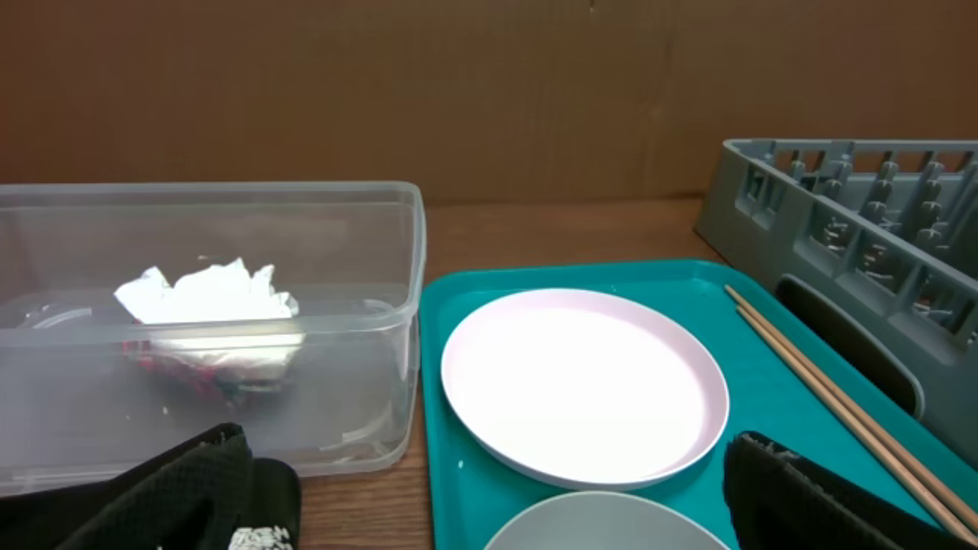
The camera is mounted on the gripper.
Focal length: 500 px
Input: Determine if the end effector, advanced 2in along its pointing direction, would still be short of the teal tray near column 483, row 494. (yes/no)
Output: yes
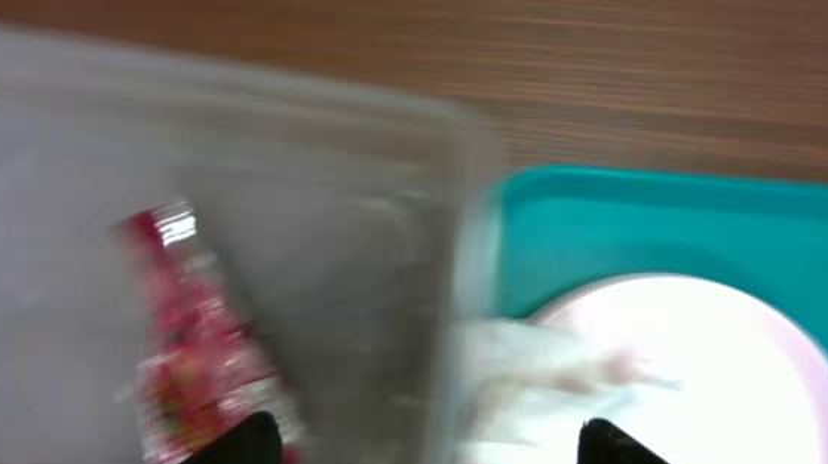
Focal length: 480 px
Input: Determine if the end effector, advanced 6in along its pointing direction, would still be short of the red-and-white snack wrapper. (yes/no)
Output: no
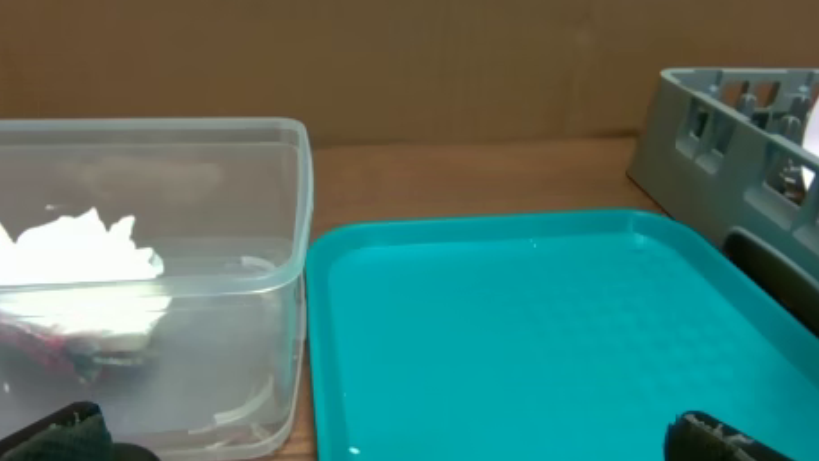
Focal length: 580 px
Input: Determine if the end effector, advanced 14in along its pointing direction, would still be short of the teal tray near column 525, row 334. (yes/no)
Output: no
